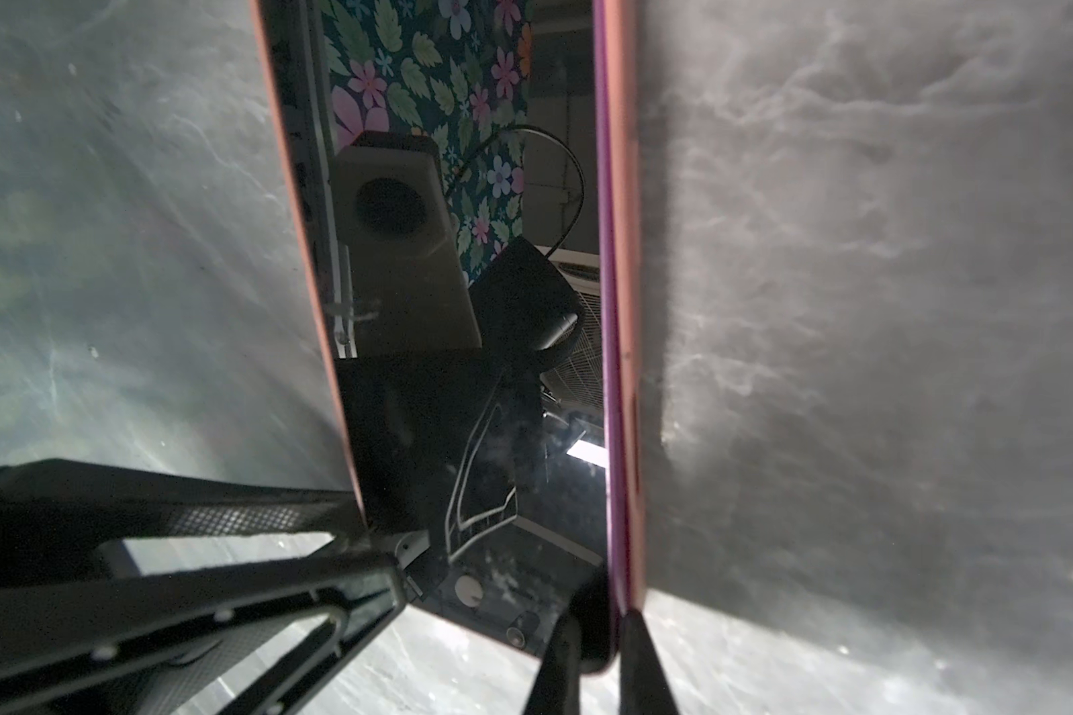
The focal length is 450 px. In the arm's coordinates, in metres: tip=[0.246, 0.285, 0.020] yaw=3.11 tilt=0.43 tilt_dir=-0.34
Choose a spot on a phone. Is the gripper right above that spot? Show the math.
Phone: pixel (456, 97)
Spot straight below the gripper: (605, 603)
Offset right in the image ≈ -0.032 m
Offset up in the image ≈ 0.097 m
Image right, in the arm's axes = (cos(yaw), sin(yaw)) = (cos(3.11), sin(3.11)) = (-1.000, 0.032)
Image up, in the arm's axes = (-sin(yaw), cos(yaw)) = (-0.032, -1.000)
Move = offset right × image right + offset up × image up = -0.032 × (-1.000, 0.032) + 0.097 × (-0.032, -1.000) = (0.029, -0.098) m
New position = tip + move = (0.246, 0.285) + (0.029, -0.098) = (0.275, 0.187) m
Length of the move = √(0.029² + (-0.098)²) = 0.102 m
Lined up (within 0.02 m)? 0.102 ≥ 0.02, so no
